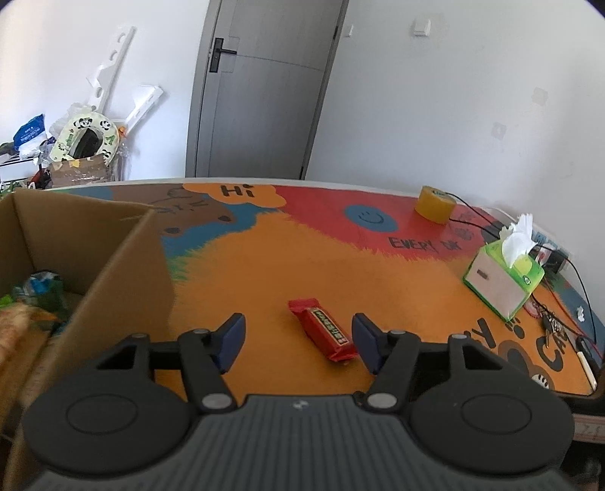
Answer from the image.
What margin of depth does the surface at (278, 82) have over the surface at (284, 309)?
1345 mm
What is the depth value of the surface at (390, 246)?
394 mm
So how far is the surface at (125, 85) from the surface at (278, 82)?
989 mm
